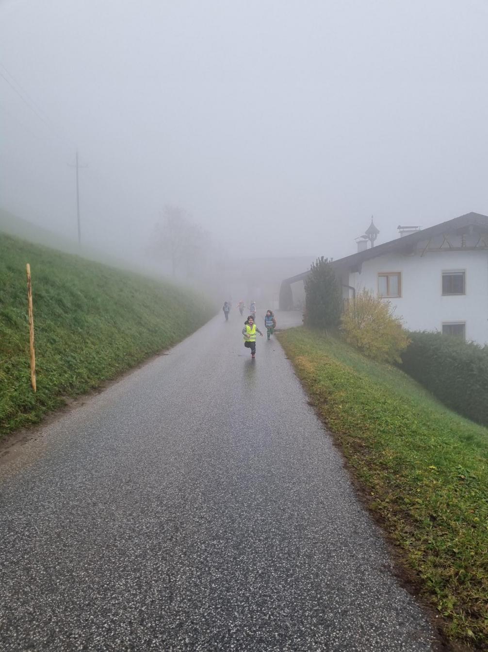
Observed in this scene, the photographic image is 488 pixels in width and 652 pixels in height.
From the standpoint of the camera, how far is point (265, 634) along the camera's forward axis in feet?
6.81

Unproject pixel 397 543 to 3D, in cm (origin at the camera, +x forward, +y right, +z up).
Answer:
(289, 127, -180)

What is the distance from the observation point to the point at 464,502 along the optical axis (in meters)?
3.45

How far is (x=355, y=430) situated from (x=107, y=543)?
391 cm

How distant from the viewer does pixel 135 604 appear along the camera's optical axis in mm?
2266

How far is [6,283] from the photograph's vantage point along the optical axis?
33.1ft

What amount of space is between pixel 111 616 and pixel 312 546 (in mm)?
1516

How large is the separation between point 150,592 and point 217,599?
0.46m

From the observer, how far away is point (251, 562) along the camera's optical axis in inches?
104

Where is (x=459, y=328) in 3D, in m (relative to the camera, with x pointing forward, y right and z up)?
(22.47, 13.82, -0.17)

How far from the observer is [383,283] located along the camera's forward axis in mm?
22625

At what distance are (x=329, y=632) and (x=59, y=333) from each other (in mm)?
9747

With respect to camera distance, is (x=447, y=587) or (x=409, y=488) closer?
(x=447, y=587)

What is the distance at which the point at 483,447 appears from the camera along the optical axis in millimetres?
6145

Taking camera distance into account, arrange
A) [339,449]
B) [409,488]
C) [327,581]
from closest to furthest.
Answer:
[327,581], [409,488], [339,449]

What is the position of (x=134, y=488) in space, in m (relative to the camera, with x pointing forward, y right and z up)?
(3.75, -1.17, -1.74)

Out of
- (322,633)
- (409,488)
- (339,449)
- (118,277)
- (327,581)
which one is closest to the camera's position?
(322,633)

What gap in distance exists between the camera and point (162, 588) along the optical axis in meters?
2.38

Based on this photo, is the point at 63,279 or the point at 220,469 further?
the point at 63,279

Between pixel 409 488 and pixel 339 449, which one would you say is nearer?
pixel 409 488

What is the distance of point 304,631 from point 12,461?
13.2 feet

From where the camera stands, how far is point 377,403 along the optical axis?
7016mm

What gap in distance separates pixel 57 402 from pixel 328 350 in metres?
11.0
